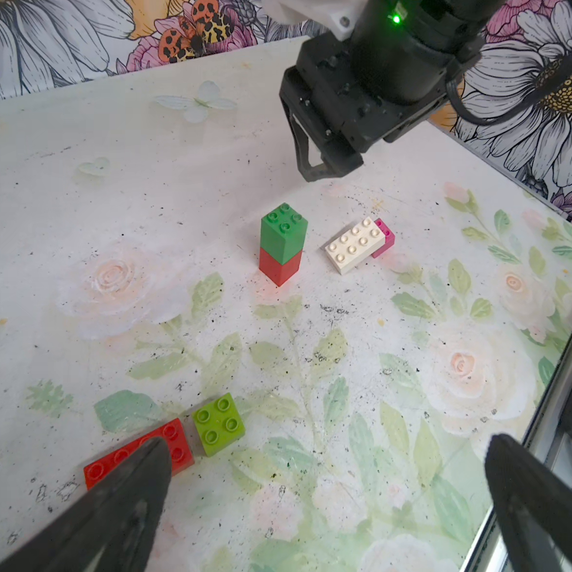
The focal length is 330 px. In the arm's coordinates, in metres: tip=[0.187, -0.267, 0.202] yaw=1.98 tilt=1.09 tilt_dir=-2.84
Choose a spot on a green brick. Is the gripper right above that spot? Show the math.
Green brick: at (218, 421)
Where the gripper would land: (284, 493)
Offset right in the image ~ -0.055 m
Offset up in the image ~ 0.044 m
Image right, in the arm's axes = (cos(yaw), sin(yaw)) = (cos(1.98), sin(1.98)) = (-0.398, 0.917)
Image up, in the arm's axes = (-sin(yaw), cos(yaw)) = (-0.917, -0.398)
Move = offset right * image right + offset up * image up = -0.055 * (-0.398, 0.917) + 0.044 * (-0.917, -0.398) = (-0.018, -0.068) m
Target = tip + move = (0.187, -0.267) + (-0.018, -0.068) = (0.169, -0.335) m
Length of the move = sqrt((-0.018)**2 + (-0.068)**2) = 0.070 m
Lined up (within 0.02 m)? 0.070 >= 0.02, so no
